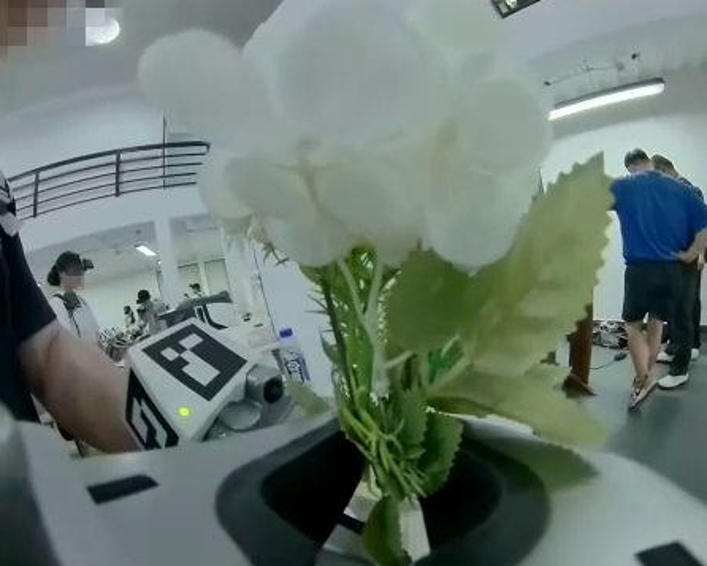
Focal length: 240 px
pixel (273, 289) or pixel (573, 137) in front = Pixel (273, 289)
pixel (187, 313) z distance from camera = 203 cm
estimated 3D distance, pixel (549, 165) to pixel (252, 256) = 304 cm
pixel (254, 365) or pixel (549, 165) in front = Pixel (254, 365)
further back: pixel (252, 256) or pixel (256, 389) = Pixel (252, 256)
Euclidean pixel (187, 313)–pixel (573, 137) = 431 cm
